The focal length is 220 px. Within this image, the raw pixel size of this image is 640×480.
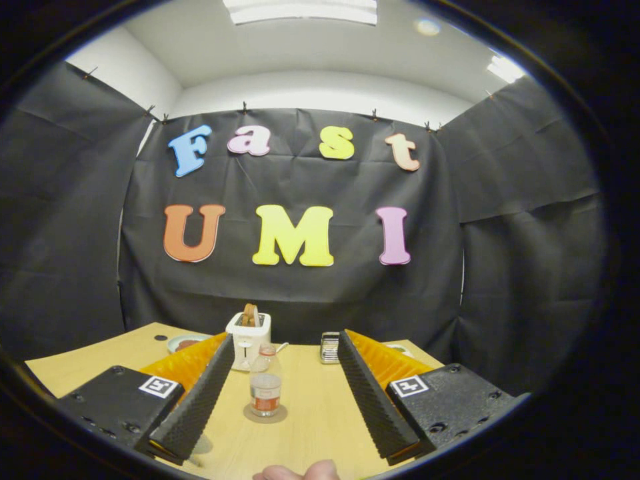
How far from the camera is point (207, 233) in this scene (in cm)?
90.7

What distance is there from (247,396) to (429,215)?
1129 mm

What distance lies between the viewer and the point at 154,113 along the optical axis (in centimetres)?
101.1

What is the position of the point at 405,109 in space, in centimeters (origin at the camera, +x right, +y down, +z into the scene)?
(71.4, -114.6, 130.6)

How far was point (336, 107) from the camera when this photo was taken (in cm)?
123.8

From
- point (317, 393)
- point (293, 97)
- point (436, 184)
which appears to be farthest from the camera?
point (293, 97)

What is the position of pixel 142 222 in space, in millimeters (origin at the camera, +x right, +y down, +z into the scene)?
(-919, -120, 867)

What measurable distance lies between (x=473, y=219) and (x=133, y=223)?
179.5cm

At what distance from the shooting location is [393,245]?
0.96m

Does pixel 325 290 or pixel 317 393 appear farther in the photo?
pixel 325 290

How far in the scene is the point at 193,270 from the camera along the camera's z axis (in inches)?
33.81

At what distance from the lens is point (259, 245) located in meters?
0.92

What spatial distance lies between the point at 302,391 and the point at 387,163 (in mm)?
1187

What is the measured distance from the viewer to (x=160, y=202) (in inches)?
36.57

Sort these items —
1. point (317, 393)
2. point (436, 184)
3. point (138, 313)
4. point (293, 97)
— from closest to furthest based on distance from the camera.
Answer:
point (317, 393) → point (138, 313) → point (436, 184) → point (293, 97)

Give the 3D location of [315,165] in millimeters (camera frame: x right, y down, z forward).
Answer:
(-11, -434, 1049)

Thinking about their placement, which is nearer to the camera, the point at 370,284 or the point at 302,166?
the point at 370,284

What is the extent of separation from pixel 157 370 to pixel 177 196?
1.15 metres

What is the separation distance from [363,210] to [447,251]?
1.638 ft

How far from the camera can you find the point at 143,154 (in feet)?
3.04

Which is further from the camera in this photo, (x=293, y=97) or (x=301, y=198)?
(x=293, y=97)

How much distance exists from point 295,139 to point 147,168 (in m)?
0.90

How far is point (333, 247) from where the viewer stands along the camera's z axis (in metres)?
0.94
